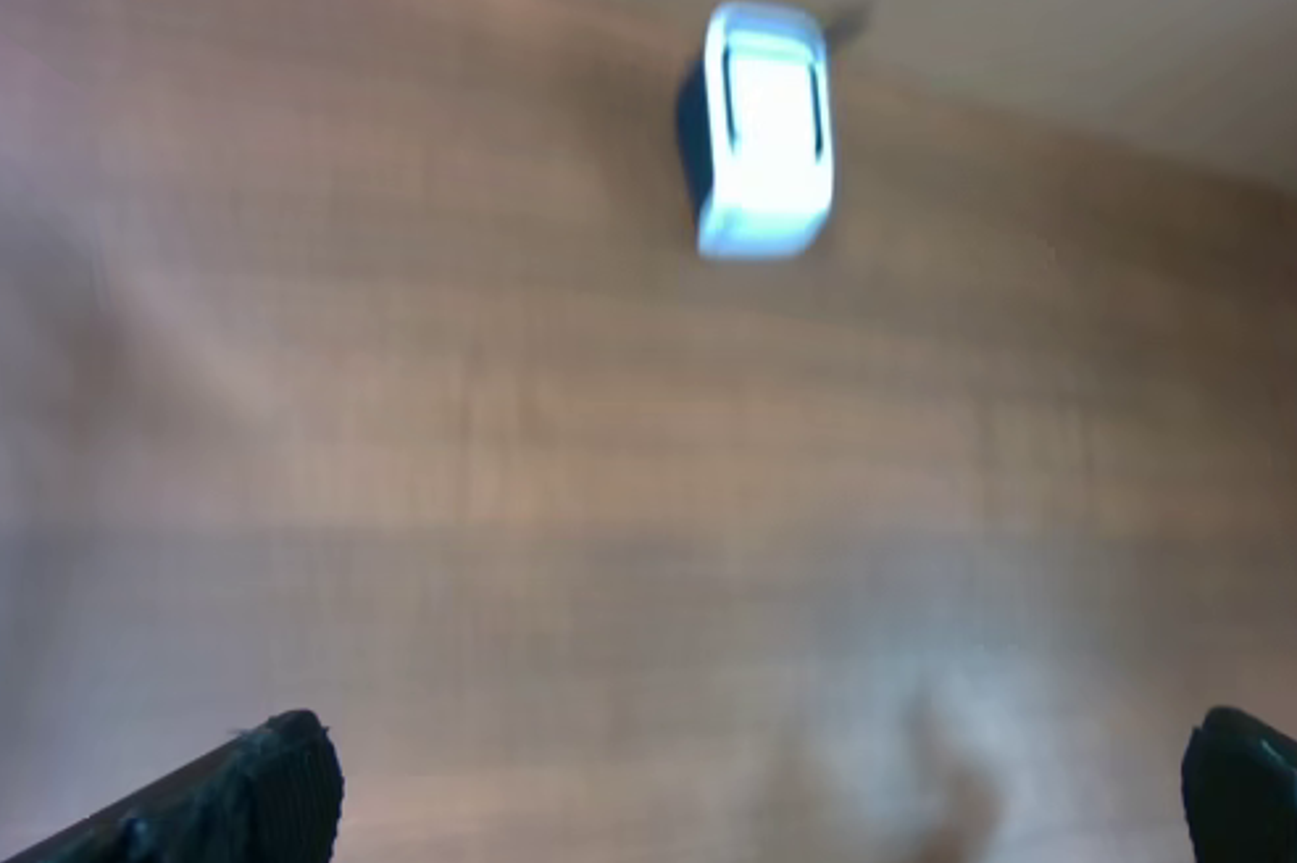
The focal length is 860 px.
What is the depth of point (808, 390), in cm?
57.9
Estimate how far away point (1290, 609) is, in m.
0.74
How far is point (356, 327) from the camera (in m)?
0.46
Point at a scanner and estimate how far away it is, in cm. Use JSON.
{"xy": [764, 130], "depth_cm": 53.2}
